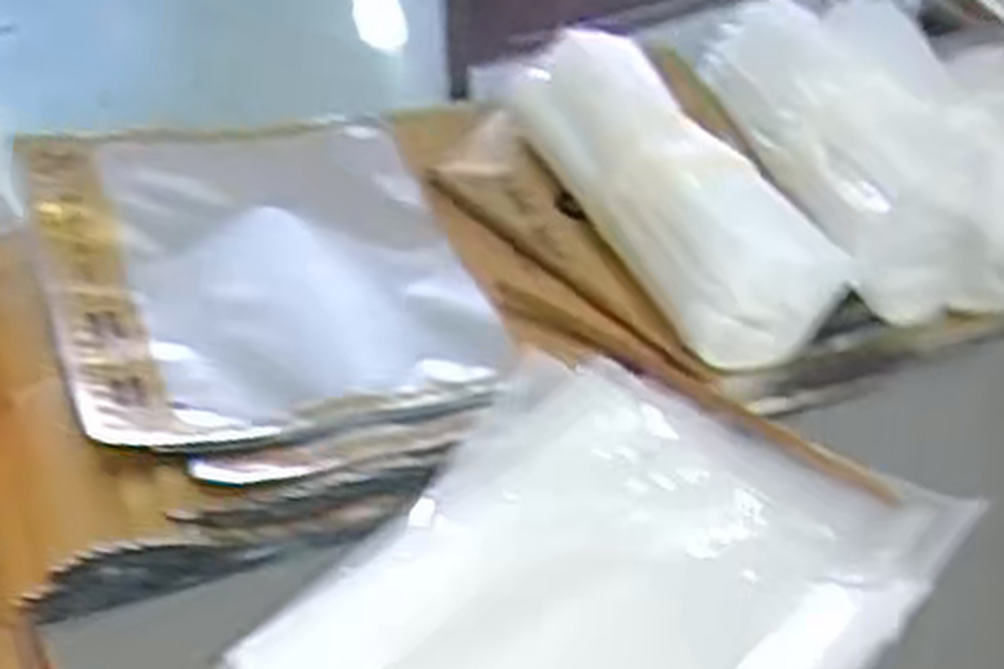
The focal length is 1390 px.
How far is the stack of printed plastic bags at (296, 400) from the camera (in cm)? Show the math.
Endpoints: (159, 132), (159, 595)
Real size ≈ 22.5 cm
Apparent size = 595 - 132 = 463 px
Distance = focal length × real size / apparent size = 1390 × 22.5 / 463 = 67.5 cm
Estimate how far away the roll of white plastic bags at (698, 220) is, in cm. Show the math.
Endpoints: (528, 61), (808, 343)
Real size ≈ 20.3 cm
Apparent size = √((808 - 528)² + (343 - 61)²) = 397 px
Distance = focal length × real size / apparent size = 1390 × 20.3 / 397 = 71.1 cm
